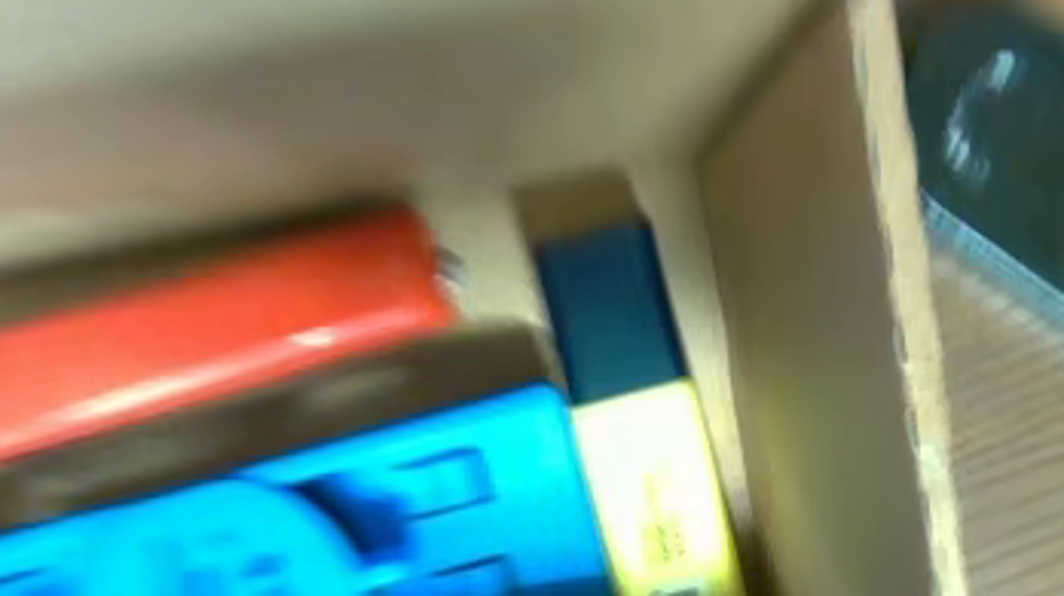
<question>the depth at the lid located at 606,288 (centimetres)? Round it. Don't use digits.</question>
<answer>Nineteen centimetres</answer>
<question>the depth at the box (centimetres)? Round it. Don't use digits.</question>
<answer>Twelve centimetres</answer>
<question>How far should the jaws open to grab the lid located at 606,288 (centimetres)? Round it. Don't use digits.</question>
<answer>Two centimetres</answer>
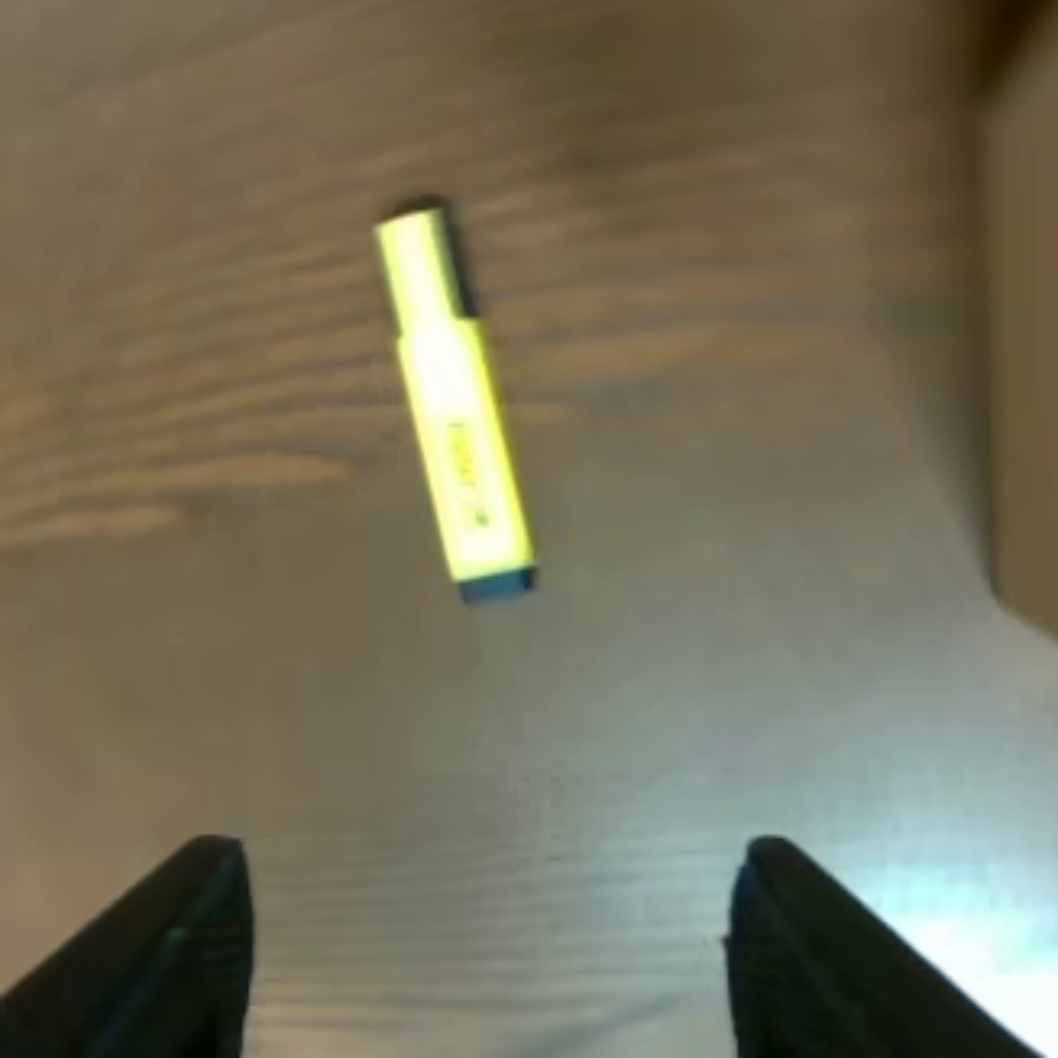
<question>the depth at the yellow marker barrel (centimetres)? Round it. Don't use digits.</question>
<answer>Thirty-one centimetres</answer>
